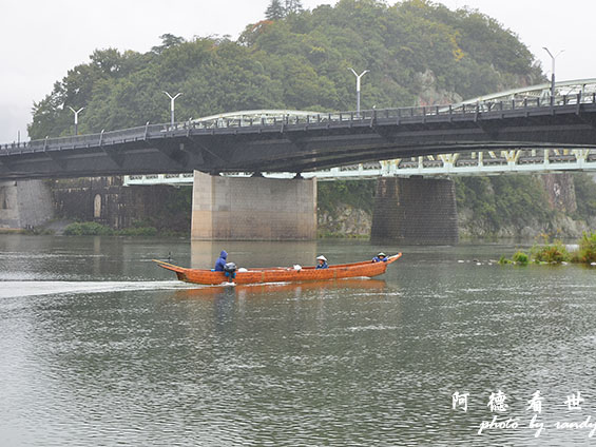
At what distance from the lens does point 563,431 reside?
1455cm

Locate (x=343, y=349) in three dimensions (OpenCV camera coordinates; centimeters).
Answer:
(118, 327, 2221)

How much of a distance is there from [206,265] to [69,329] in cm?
2959

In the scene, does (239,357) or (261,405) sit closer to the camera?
(261,405)

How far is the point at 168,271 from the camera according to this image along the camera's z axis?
48520 mm

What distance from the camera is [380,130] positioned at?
74391 mm

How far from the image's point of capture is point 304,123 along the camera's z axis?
7975cm

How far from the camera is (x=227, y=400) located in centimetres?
1656

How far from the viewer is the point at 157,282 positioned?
41.0 meters

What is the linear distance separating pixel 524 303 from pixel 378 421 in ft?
63.5

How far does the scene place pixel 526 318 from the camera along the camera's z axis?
2837 cm

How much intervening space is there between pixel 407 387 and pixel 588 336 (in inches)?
357

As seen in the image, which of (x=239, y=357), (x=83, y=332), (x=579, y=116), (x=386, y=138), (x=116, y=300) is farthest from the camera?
(x=386, y=138)

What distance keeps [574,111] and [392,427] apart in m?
49.9

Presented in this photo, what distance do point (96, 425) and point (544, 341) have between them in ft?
44.9

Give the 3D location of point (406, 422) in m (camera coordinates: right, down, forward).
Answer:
(1.92, 3.51, 15.10)

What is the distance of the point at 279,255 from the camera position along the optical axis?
67.9m

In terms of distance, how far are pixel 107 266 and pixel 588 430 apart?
42313mm

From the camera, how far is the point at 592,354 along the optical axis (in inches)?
851

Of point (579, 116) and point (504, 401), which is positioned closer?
point (504, 401)

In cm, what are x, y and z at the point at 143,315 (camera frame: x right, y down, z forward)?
(-518, 310, 2880)

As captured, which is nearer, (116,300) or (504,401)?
(504,401)

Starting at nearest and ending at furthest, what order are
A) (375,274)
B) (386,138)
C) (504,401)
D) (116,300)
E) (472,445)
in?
(472,445)
(504,401)
(116,300)
(375,274)
(386,138)
